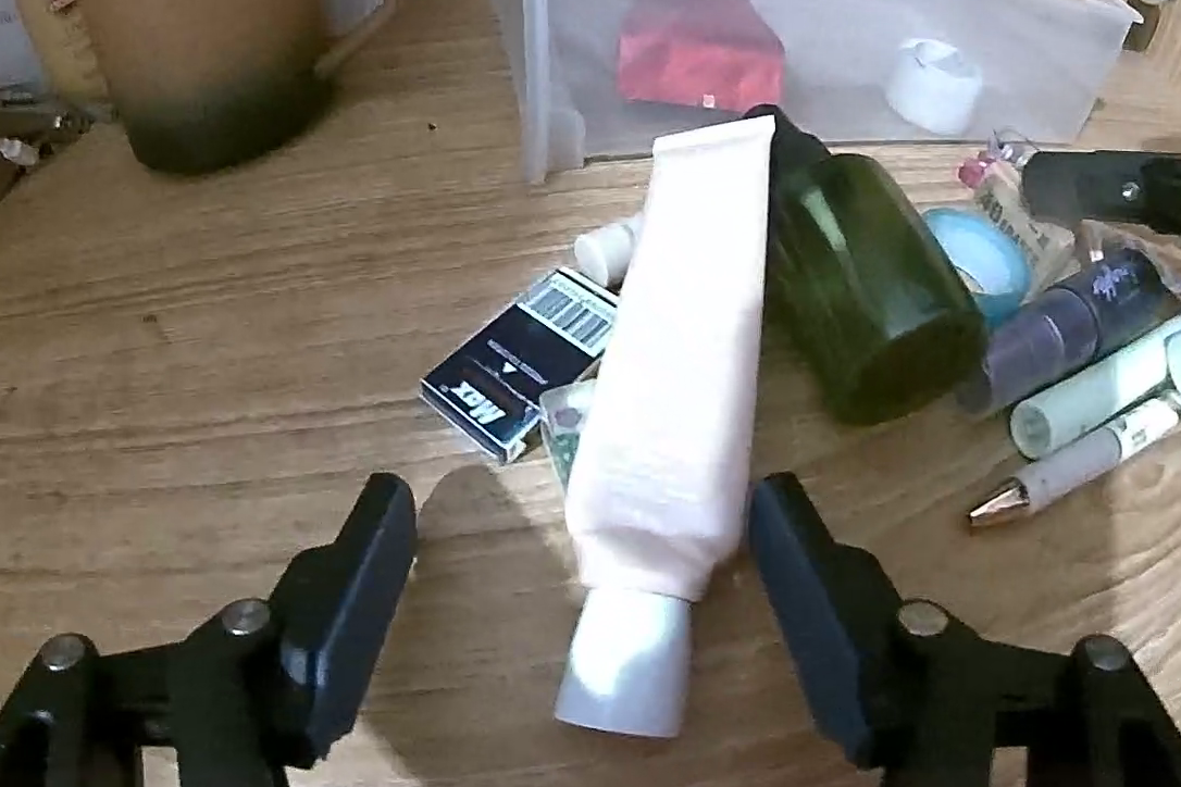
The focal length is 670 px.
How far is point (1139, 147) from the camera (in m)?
0.251
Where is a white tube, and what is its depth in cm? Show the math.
Pixel: (664, 456)
Edges: (591, 412), (751, 431)
Size in the image = √((751 − 591)² + (431 − 412)²) = 161 px
Actual size ≈ 3.0 cm
Distance = focal length × actual size ÷ size in the image = 670 × 3.0 ÷ 161 = 12.5 cm
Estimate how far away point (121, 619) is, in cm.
10.8
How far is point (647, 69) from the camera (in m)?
0.184
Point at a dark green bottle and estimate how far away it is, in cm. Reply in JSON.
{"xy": [864, 288], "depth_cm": 12.8}
